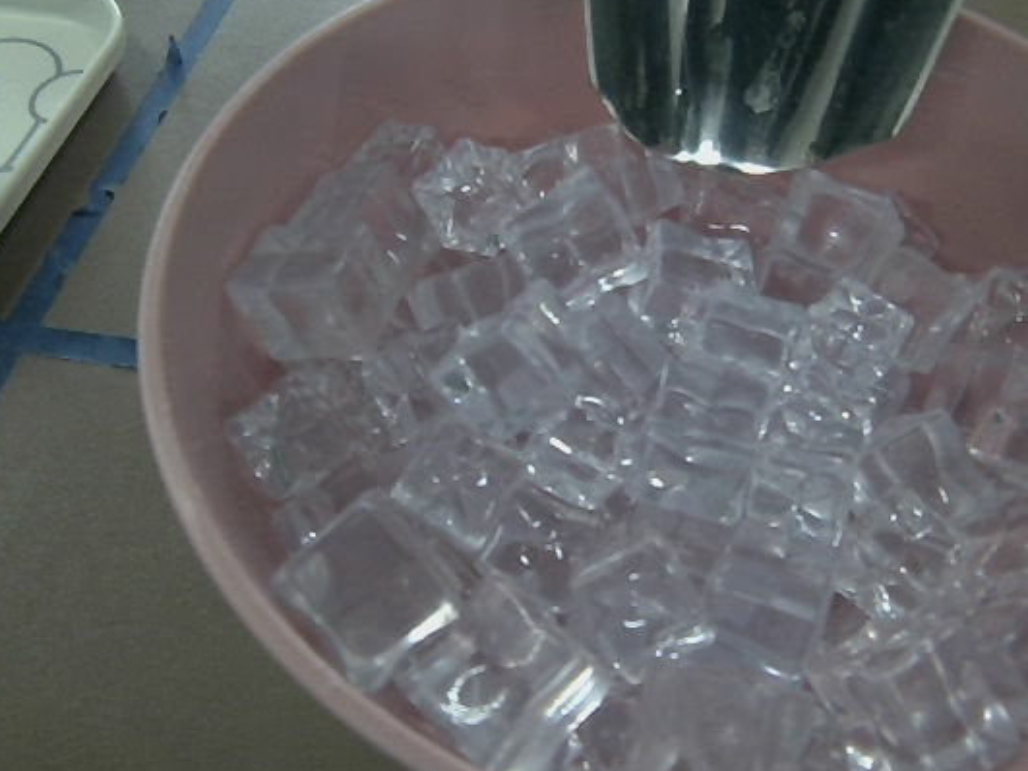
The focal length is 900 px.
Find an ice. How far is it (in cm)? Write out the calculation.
Location: (366, 582)
Opposite edges: (322, 532), (418, 644)
Size in the image = sqrt((418 - 322)^2 + (644 - 532)^2) = 148 px
Physical size ≈ 2.5 cm
Distance from the camera = focal length * physical size / size in the image = 900 * 2.5 / 148 = 15.2 cm
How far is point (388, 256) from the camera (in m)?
0.191
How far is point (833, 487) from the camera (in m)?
0.180
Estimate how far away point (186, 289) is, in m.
0.156
